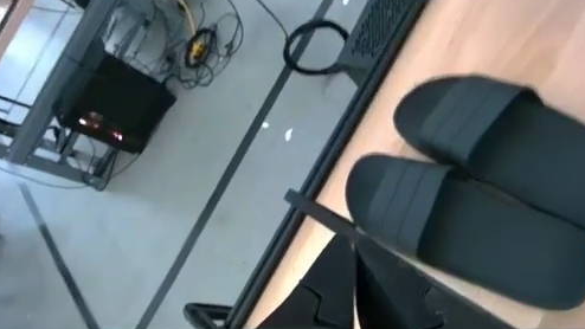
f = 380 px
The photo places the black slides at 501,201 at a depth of 0.33 m.
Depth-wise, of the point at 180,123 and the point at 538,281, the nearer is the point at 538,281.
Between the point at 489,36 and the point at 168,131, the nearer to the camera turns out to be the point at 489,36.
